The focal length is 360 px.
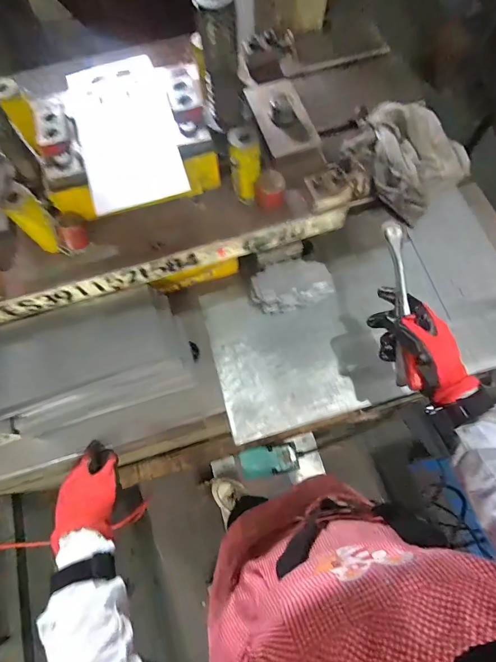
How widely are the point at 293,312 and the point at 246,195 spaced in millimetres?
207

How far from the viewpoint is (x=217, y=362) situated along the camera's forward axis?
599 mm

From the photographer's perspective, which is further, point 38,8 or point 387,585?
point 38,8

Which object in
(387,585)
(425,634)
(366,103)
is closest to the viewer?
(425,634)

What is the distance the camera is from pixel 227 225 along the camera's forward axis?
0.573m

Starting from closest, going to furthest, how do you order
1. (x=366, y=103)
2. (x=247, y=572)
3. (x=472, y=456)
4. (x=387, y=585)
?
(x=387, y=585), (x=472, y=456), (x=247, y=572), (x=366, y=103)

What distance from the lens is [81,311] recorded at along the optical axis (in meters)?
0.581

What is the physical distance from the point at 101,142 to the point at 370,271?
0.446 meters

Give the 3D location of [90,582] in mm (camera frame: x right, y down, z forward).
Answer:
(-160, 254, 364)

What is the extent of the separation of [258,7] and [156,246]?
0.656m

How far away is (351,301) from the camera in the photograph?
0.615m

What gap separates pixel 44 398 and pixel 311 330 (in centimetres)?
43.6

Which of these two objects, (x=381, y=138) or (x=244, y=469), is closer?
(x=381, y=138)

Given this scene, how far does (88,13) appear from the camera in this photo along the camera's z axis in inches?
70.83

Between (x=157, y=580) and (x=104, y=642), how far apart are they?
1220mm

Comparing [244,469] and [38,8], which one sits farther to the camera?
[38,8]

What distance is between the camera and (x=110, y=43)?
1889 millimetres

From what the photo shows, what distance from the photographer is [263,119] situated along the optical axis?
583mm

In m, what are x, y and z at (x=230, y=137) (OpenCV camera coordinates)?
(-0.022, -0.253, 0.471)

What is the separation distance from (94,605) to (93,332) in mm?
376

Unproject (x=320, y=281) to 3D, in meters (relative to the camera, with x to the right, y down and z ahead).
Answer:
(0.119, -0.080, 0.588)

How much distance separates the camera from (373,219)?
26.63 inches

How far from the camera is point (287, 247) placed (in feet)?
1.898
